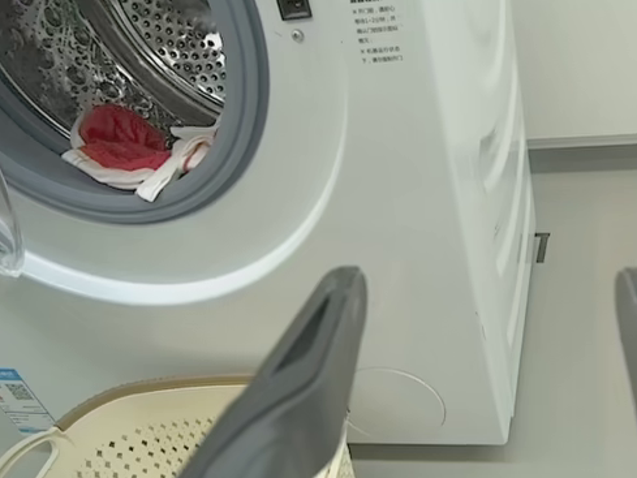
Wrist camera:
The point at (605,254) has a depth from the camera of 820 millimetres.
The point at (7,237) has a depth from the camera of 439 millimetres.
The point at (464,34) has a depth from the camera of 488 millimetres.
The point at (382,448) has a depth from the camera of 650 millimetres.
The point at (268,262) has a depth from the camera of 548 millimetres.
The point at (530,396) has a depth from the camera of 642 millimetres.
